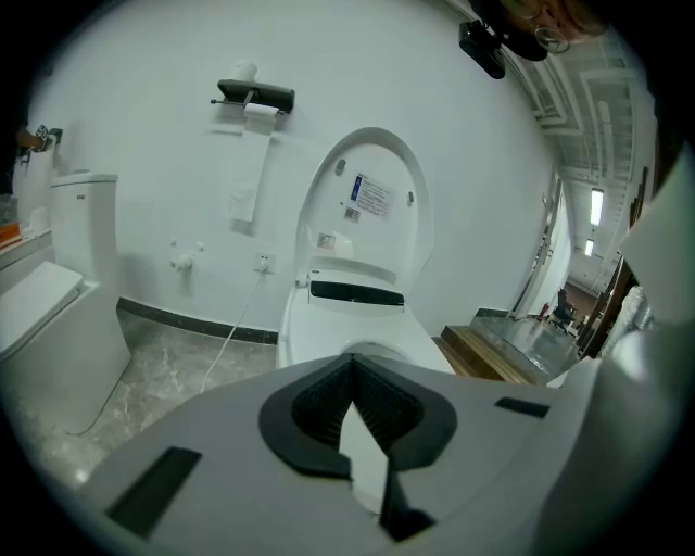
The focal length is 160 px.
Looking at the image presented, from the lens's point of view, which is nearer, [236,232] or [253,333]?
[236,232]

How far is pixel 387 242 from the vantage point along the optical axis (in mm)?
526

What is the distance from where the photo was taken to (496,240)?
0.982 meters

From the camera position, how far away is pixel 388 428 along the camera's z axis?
0.229ft

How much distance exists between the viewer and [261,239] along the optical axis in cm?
59.5

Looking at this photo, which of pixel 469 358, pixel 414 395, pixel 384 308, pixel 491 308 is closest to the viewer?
pixel 414 395

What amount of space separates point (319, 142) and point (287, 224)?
0.340 metres

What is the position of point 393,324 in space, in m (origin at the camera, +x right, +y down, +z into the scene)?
(0.131, 0.135, 0.453)

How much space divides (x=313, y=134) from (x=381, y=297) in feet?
2.095

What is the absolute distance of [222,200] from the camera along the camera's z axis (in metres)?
0.498

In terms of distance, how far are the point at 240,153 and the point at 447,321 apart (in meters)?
1.561

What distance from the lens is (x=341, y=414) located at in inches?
3.52

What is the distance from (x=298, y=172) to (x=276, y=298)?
53.2cm

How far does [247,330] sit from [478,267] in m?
1.524

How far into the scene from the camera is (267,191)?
53.6cm

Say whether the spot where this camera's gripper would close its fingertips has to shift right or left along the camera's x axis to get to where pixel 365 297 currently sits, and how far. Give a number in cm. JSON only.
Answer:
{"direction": "right", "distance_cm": 3.9}

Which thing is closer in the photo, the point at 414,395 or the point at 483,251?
the point at 414,395

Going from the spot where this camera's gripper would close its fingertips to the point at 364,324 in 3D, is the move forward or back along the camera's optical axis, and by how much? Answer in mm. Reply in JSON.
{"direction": "forward", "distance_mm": 308}

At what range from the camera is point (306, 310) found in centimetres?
36.9

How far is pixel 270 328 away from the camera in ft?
2.464

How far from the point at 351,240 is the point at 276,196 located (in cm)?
34.8

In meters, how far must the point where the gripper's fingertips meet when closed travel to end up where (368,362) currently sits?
0.016

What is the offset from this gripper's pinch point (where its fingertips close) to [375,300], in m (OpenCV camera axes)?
(0.068, 0.011, 0.345)

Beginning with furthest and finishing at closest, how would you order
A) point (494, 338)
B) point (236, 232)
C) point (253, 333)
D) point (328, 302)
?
1. point (494, 338)
2. point (253, 333)
3. point (236, 232)
4. point (328, 302)

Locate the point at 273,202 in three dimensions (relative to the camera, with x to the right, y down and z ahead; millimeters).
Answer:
(-283, -283, 557)

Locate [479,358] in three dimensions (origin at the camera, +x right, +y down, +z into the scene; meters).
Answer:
(0.869, 0.543, 0.850)

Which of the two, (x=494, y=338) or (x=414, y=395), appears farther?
(x=494, y=338)
